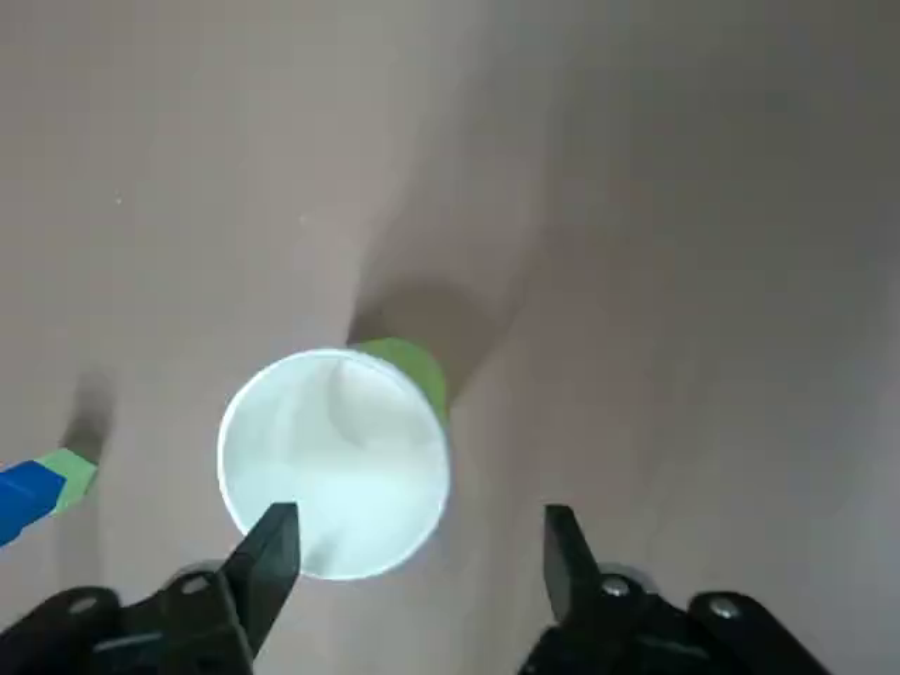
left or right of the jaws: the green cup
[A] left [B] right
[A] left
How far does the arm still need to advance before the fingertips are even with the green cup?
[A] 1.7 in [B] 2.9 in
[B] 2.9 in
